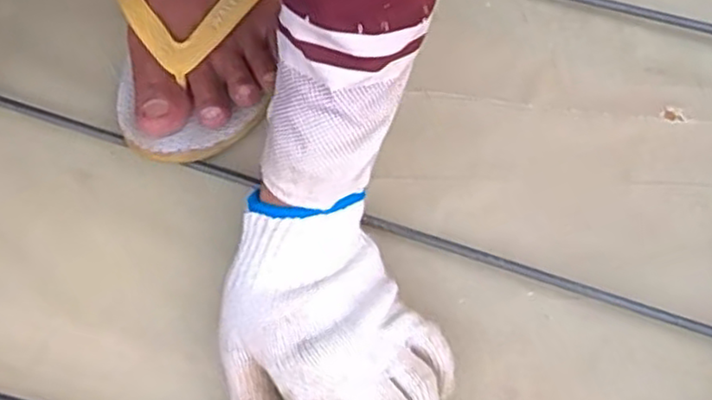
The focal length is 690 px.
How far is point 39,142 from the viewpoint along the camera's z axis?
0.479 meters

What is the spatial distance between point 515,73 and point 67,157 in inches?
11.89

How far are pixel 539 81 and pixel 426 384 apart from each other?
21.6 centimetres

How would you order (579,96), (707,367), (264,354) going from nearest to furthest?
(264,354) < (707,367) < (579,96)

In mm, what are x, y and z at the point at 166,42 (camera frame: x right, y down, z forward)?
(-114, -97, 435)

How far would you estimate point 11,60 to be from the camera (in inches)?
19.46

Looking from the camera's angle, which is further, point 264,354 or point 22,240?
point 22,240

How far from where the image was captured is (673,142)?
44.0 centimetres

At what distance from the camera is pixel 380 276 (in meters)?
0.400

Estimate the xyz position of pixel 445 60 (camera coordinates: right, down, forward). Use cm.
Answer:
(6.2, -9.6, 46.2)

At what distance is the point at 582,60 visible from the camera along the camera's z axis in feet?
1.507

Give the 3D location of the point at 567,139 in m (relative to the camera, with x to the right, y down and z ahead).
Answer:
(0.142, -0.041, 0.447)

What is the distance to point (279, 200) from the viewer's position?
1.202ft

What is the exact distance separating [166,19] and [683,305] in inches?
14.32

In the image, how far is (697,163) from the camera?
1.424 ft

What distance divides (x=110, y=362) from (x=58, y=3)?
0.829ft

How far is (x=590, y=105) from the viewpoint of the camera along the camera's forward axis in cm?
44.8

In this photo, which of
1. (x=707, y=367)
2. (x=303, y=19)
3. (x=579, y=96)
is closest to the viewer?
(x=303, y=19)

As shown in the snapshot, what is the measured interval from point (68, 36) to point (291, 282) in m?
0.257

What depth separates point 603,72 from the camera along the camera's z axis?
45.8 cm

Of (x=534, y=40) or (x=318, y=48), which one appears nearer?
(x=318, y=48)

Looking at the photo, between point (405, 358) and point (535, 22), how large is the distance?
0.248 meters
